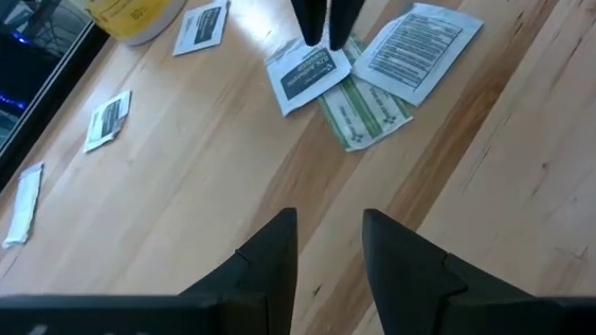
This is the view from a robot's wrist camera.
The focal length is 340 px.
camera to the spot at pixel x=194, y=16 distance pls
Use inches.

Somewhere near 13in.

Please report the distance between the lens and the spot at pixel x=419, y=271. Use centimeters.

About 7cm.

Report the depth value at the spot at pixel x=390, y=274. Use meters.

About 0.08m.

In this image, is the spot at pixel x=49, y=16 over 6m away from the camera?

no

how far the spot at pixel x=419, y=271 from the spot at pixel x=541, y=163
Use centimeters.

Roughly 11cm in a straight line.

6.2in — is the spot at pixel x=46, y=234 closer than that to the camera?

no

